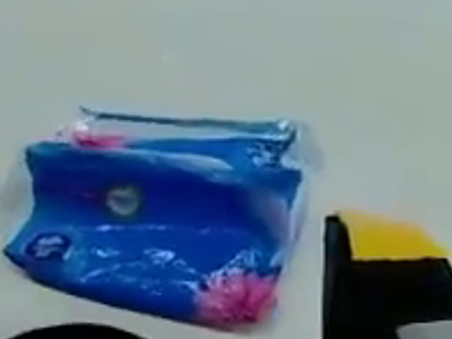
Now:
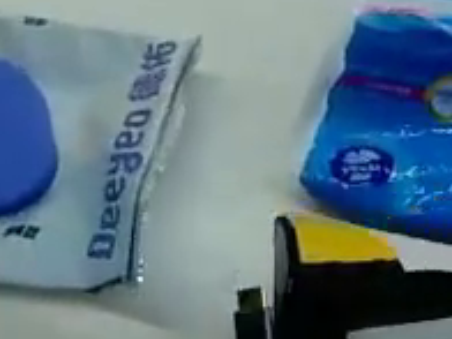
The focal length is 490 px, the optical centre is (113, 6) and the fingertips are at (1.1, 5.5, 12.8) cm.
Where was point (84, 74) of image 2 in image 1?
out of view
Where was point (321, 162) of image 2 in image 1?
[22, 243]
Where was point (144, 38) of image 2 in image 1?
out of view
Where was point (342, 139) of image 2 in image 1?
[40, 228]
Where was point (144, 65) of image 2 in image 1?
out of view
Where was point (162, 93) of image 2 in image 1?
out of view
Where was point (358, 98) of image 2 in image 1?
[53, 199]
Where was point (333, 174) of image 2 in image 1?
[27, 251]
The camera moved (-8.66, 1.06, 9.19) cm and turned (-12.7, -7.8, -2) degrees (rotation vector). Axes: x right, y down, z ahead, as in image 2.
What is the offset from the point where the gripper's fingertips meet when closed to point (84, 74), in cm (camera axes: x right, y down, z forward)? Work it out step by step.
Match in image 1: out of view, so can't triangulate
Estimated depth ≈ 20.5 cm
Right of the camera = (x - centre x) · depth / focal length = (84 - 113) · 20.5 / 490 = -1.2 cm
Down from the camera = (y - centre y) · depth / focal length = (74 - 6) · 20.5 / 490 = 2.8 cm
From the fingertips = (right, down, depth) - fingertips = (-1.2, 2.8, 20.5) - (1.1, 5.5, 12.8) = (-2.3, -2.7, 7.7) cm
Between the fingers? no
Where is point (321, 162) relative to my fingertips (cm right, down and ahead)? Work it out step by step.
Match in image 1: (22, 243)
Lens distortion: too large to triangulate
Estimated depth ≈ 14.8 cm
Right of the camera ≈ 7.0 cm
Down from the camera ≈ 5.2 cm
From the fingertips = (right, down, depth) - fingertips = (7.0, 5.2, 14.8) - (1.1, 5.5, 12.8) = (5.9, -0.3, 2.0) cm
Between the fingers? no
